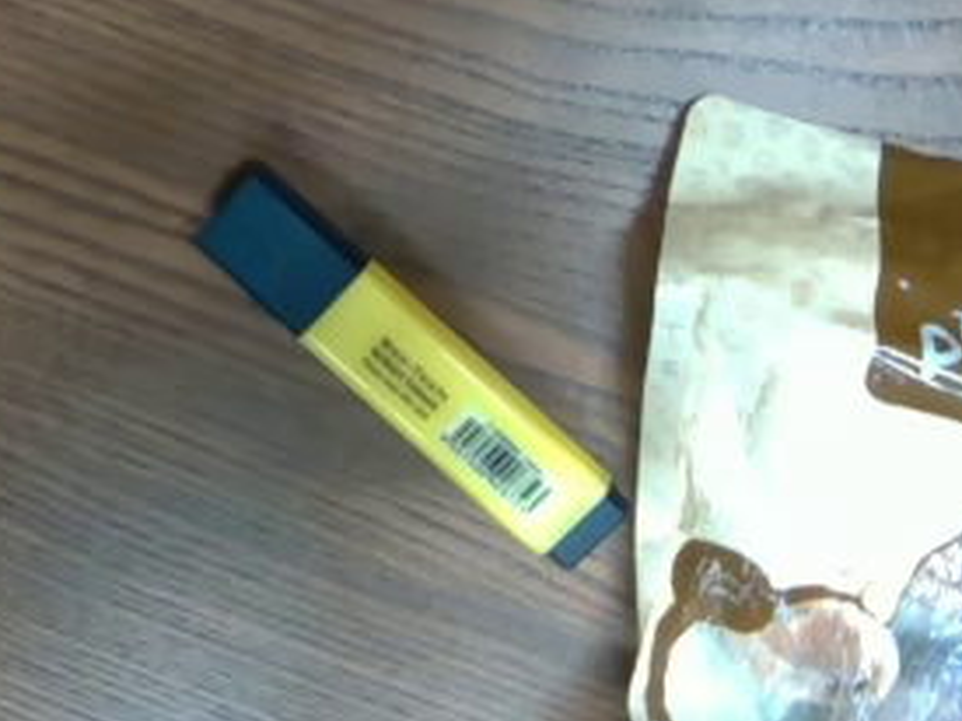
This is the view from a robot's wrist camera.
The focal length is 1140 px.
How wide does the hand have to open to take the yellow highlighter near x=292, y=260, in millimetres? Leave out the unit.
24
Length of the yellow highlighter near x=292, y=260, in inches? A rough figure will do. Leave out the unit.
4
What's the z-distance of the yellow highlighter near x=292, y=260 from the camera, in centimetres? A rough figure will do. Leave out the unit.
25
